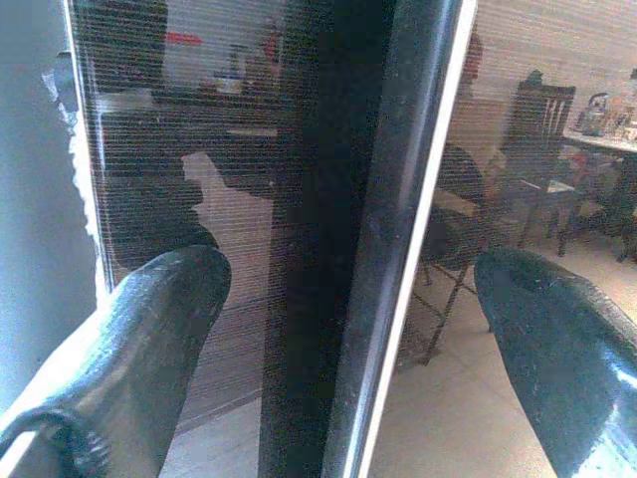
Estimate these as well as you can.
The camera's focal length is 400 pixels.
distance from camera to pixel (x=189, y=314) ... 75 millimetres
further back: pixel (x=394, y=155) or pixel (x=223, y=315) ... pixel (x=223, y=315)
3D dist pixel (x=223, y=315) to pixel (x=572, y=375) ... 82 millimetres
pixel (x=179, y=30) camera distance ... 79 millimetres
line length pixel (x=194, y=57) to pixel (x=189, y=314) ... 52 millimetres
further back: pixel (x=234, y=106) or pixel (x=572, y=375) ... pixel (x=234, y=106)
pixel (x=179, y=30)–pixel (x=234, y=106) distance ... 18 millimetres
